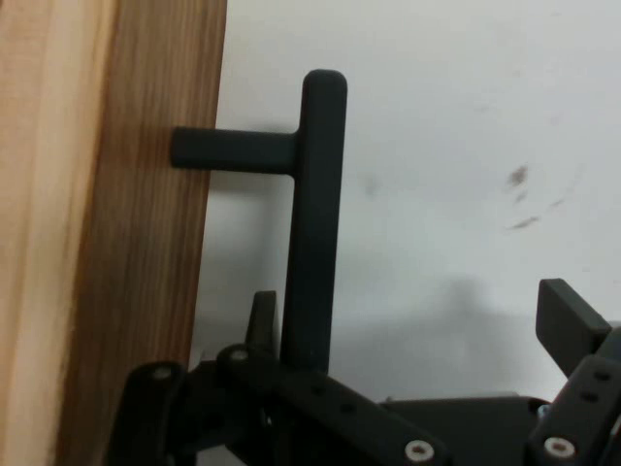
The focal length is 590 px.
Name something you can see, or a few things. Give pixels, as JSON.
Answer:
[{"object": "black T-handle", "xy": [312, 215]}]

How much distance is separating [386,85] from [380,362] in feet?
0.37

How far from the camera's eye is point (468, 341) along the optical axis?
232 millimetres

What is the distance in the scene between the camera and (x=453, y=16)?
247 millimetres

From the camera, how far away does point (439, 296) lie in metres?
0.23

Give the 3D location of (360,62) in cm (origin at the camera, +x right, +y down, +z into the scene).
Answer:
(2.0, -7.1, 24.5)

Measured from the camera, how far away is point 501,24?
24.7 cm

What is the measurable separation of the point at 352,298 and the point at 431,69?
0.329ft

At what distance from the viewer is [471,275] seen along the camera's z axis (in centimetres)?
23.5

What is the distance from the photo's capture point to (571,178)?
9.40 inches

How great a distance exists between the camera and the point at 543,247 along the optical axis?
0.773 ft

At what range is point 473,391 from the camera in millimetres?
231

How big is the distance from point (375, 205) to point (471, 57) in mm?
74

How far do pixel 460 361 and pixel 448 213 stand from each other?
0.194ft

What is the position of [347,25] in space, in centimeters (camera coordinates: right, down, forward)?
(1.5, -8.6, 24.6)
